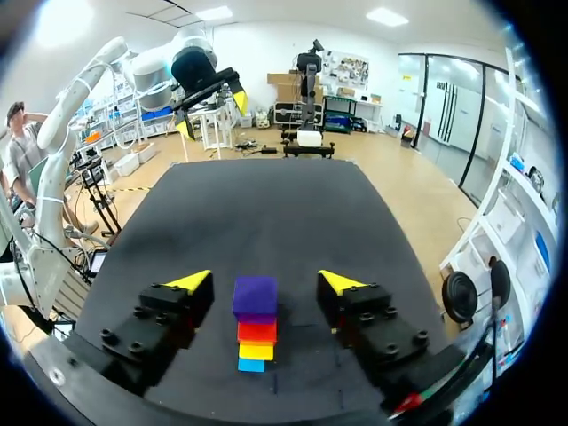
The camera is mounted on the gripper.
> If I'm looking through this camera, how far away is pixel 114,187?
It's roughly 200.5 cm from the lens.
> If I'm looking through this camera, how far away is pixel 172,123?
It's roughly 356.0 cm from the lens.
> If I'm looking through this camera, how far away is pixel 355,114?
It's roughly 358.4 cm from the lens.
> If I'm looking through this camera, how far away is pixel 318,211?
It's roughly 41.7 cm from the lens.
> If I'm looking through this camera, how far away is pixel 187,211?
It's roughly 42.0 cm from the lens.
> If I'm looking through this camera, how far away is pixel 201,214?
It's roughly 41.1 cm from the lens.
